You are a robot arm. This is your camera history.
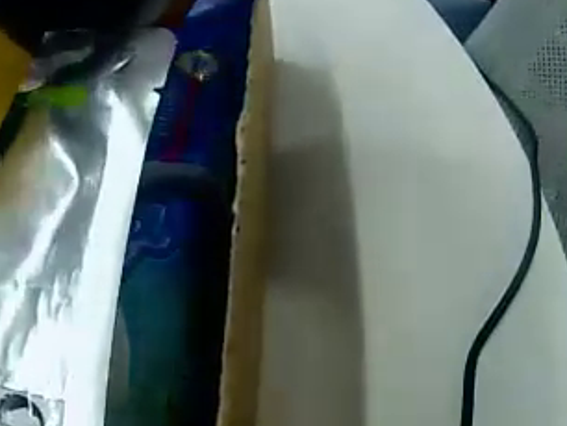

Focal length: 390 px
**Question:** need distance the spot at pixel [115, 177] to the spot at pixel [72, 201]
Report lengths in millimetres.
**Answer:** That's roughly 11 mm.

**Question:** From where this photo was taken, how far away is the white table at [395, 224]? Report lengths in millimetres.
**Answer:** Roughly 160 mm.

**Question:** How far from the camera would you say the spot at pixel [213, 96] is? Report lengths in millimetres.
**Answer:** 119 mm.

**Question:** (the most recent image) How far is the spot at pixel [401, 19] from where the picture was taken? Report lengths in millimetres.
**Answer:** Roughly 269 mm.

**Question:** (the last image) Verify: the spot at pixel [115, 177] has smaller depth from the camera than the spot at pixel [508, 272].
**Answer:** yes

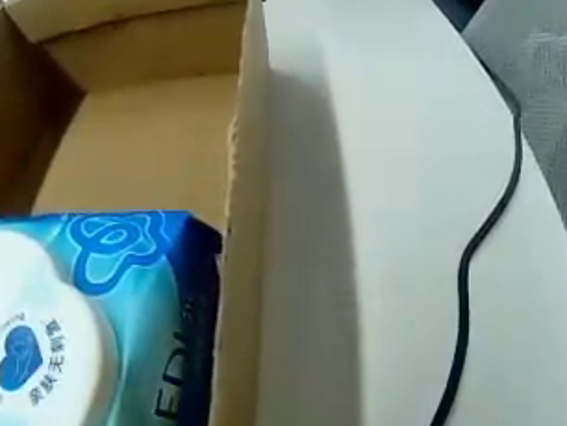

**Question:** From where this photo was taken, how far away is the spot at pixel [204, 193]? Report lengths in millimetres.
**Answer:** 173 mm, roughly.

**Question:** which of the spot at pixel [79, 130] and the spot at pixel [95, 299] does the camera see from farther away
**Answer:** The spot at pixel [79, 130] is deeper.

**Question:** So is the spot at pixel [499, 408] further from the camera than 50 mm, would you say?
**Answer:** yes

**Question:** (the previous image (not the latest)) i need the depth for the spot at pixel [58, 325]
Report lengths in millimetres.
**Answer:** Roughly 69 mm.

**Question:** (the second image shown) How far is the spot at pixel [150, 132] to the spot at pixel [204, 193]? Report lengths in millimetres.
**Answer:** Around 59 mm, point to point.

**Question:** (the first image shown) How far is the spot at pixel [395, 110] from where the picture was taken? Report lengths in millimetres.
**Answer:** Its depth is about 202 mm.

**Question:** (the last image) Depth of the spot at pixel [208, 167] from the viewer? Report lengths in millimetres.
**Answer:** About 182 mm.

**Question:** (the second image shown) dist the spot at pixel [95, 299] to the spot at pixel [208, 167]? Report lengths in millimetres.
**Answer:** 105 mm or so.

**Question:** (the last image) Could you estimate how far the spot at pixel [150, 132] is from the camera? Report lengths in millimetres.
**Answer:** About 202 mm.

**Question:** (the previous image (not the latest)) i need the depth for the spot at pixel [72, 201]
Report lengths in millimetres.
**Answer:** It's about 78 mm away.

